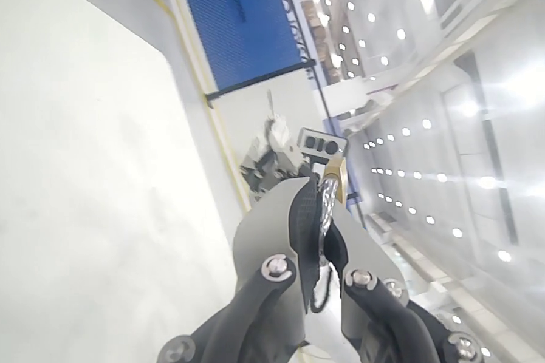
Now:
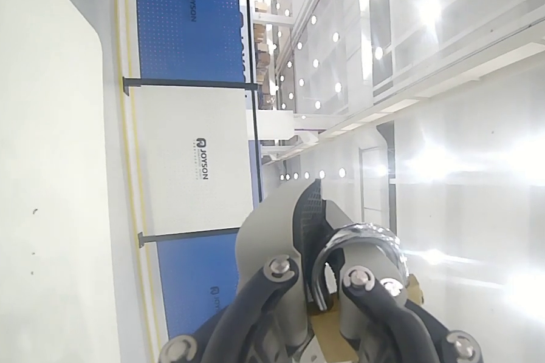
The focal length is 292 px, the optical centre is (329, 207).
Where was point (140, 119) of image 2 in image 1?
[228, 127]
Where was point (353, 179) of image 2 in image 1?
[440, 128]
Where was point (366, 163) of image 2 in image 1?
[451, 106]
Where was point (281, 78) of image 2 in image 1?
[340, 46]
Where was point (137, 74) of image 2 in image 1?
[215, 87]
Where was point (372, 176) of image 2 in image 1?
[461, 119]
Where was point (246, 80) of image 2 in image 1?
[305, 60]
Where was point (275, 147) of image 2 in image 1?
[352, 118]
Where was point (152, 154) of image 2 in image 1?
[245, 154]
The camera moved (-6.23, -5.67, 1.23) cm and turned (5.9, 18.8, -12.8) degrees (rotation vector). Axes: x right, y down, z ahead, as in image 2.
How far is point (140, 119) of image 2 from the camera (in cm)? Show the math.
Match in image 1: (228, 127)
Lens distortion: too large to triangulate
Estimated depth ≈ 259.3 cm
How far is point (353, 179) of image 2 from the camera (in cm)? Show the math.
Match in image 1: (440, 128)
Lens distortion: small
Without the rotation = (440, 128) rotated by (-5.9, -18.8, 12.8) degrees = (349, 178)
Disparity in x = 349 - 353 = -4 px, too small to triangulate
Estimated depth ≈ 679.1 cm
